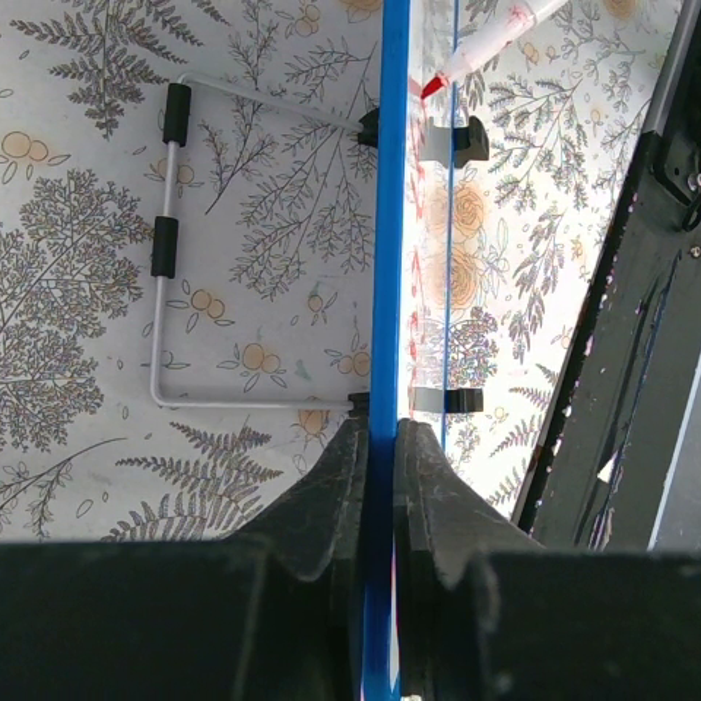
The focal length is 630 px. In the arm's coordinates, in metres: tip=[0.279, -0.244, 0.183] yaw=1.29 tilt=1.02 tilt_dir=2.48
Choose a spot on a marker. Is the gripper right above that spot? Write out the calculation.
Marker: at (479, 47)
Going straight down, the gripper lands at: (205, 407)
Error right in the image ≈ 0.029 m
Error up in the image ≈ 0.104 m
Image right, in the arm's axes = (cos(yaw), sin(yaw)) = (cos(1.29), sin(1.29)) = (0.277, 0.961)
Image up, in the arm's axes = (-sin(yaw), cos(yaw)) = (-0.961, 0.277)
Move = error right × image right + error up × image up = 0.029 × (0.277, 0.961) + 0.104 × (-0.961, 0.277) = (-0.092, 0.057) m
Target = tip + move = (0.279, -0.244) + (-0.092, 0.057) = (0.187, -0.187) m
Length of the move = √((-0.092)² + 0.057²) = 0.108 m
Lined up (within 0.02 m)? 0.108 ≥ 0.02, so no
